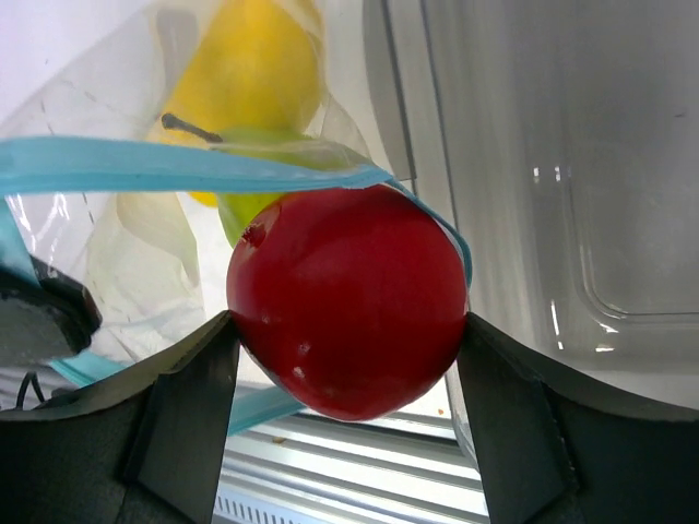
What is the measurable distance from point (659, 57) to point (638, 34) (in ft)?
0.052

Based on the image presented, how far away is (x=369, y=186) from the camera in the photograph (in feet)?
0.418

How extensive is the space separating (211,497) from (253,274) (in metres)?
0.061

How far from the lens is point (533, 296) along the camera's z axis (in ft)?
0.884

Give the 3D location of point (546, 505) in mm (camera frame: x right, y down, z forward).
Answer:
(36, 45, 79)

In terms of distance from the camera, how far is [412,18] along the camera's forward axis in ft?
0.877

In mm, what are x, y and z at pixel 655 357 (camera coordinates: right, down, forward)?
(175, 53, 245)

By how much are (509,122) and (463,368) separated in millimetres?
178

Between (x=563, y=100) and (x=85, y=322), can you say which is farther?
(x=563, y=100)

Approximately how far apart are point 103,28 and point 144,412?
0.454m

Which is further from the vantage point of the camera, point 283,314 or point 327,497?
point 327,497

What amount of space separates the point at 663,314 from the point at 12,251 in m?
0.292

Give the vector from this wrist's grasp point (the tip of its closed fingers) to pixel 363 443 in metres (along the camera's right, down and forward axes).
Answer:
(0.010, 0.131, 0.213)

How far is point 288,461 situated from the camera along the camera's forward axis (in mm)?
407

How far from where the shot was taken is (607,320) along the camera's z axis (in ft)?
0.829

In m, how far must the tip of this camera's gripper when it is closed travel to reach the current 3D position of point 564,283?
0.171

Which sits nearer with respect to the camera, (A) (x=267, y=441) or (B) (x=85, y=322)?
(B) (x=85, y=322)

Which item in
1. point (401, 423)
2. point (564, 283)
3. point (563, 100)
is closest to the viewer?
point (563, 100)

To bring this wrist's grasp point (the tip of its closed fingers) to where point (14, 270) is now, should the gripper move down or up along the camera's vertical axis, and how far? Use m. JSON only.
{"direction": "up", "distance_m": 0.019}

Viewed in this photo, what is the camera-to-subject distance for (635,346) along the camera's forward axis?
0.249 m

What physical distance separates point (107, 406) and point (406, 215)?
0.085 m

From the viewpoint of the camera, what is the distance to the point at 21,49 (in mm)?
466

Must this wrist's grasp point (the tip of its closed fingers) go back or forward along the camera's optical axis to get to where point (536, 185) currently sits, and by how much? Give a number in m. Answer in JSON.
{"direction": "forward", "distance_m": 0.106}

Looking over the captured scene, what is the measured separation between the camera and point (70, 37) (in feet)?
1.392

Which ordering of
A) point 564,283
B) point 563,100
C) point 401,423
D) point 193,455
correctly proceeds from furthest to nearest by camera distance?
1. point 401,423
2. point 564,283
3. point 563,100
4. point 193,455

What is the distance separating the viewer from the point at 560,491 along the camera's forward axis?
0.242 ft

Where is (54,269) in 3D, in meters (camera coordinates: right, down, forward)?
(-0.072, 0.001, 0.101)
